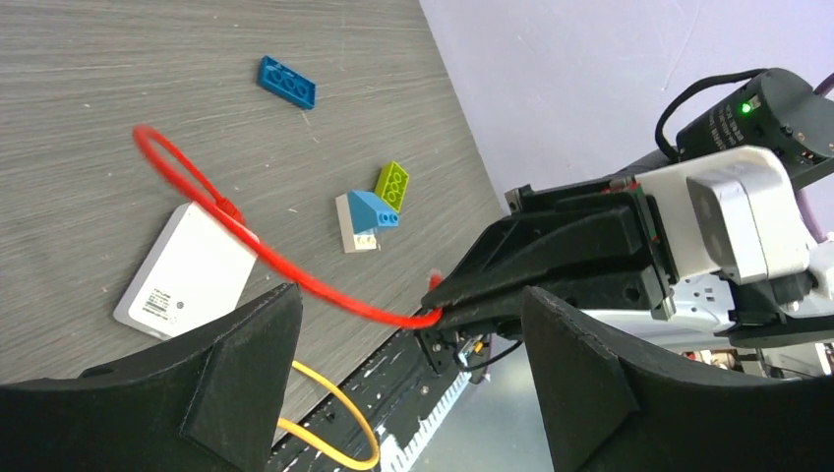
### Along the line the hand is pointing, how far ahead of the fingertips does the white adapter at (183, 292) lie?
For the fingertips to be even with the white adapter at (183, 292), the arm must advance 8.3 cm.

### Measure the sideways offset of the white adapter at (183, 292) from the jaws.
Measured left/right from the fingertips, the white adapter at (183, 292) sits 16.5 cm to the left.

